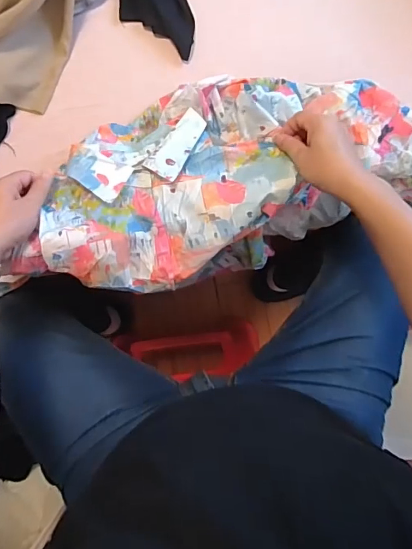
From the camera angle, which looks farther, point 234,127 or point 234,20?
point 234,20

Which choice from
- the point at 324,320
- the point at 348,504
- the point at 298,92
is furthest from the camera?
the point at 324,320

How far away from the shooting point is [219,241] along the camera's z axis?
564 mm

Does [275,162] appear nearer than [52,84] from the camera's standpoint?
Yes

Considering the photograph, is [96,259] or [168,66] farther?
[168,66]

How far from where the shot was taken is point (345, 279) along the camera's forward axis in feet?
2.226

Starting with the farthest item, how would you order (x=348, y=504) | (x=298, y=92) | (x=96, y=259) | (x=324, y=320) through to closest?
1. (x=324, y=320)
2. (x=298, y=92)
3. (x=96, y=259)
4. (x=348, y=504)

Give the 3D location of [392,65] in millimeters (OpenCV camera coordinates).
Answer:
(305, -345, 691)

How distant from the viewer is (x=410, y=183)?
2.203 feet

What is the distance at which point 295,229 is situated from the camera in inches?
28.35

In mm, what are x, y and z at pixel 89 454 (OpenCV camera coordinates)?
(-152, 224, 598)

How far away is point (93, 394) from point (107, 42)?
0.530 m

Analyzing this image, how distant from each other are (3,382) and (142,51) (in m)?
0.537

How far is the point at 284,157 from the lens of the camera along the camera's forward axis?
57.0 centimetres

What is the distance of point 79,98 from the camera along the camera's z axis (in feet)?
2.124

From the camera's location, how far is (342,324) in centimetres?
65.2

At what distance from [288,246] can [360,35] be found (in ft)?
1.641

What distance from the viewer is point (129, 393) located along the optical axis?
24.89 inches

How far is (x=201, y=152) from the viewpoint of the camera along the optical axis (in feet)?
1.879

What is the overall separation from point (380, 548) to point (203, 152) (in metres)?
0.439

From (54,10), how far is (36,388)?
0.554m

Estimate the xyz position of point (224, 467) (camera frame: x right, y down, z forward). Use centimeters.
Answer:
(1.3, 15.1, 38.4)

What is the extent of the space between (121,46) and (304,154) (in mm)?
353
